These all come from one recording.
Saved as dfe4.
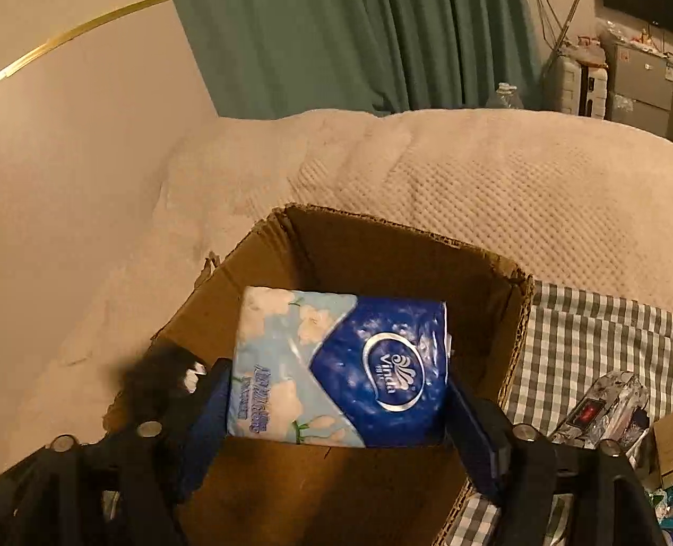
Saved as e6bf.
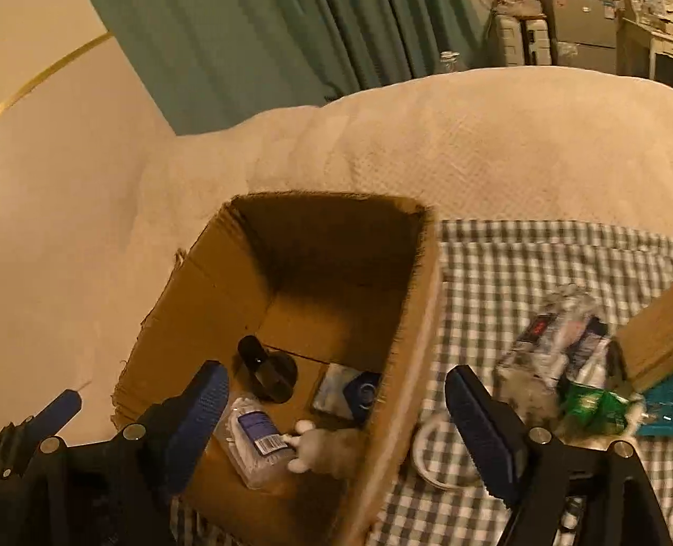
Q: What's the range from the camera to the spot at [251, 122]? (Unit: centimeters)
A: 72.9
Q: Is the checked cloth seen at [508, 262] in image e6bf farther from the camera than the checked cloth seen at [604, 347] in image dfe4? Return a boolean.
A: true
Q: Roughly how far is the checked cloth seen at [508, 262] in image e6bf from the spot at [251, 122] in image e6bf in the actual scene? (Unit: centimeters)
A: 66.7
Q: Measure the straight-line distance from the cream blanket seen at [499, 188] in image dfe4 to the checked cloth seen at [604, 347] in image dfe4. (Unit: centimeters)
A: 23.5
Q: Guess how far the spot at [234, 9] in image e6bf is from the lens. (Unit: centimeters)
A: 104.2
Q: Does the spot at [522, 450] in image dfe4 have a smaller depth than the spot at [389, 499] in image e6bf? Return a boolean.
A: true
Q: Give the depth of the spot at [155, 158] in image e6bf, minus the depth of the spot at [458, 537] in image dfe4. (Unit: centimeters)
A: 61.4
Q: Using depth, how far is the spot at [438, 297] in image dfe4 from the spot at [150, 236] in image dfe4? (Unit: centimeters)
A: 55.8
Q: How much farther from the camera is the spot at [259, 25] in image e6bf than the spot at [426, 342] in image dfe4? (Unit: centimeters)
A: 108.8
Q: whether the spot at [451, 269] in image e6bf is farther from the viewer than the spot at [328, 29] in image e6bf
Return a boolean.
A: false
